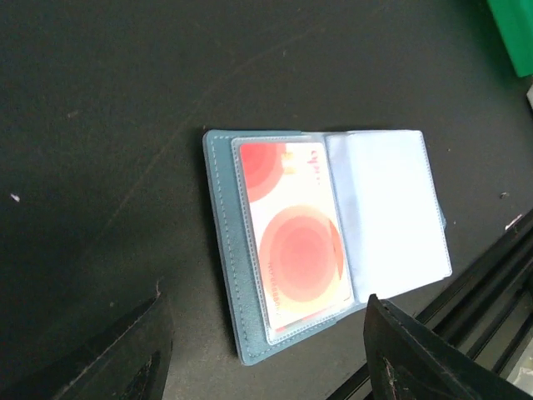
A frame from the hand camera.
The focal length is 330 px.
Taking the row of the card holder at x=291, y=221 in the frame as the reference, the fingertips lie below it.
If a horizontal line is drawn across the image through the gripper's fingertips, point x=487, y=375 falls below it.
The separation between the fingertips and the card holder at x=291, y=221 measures 7cm.
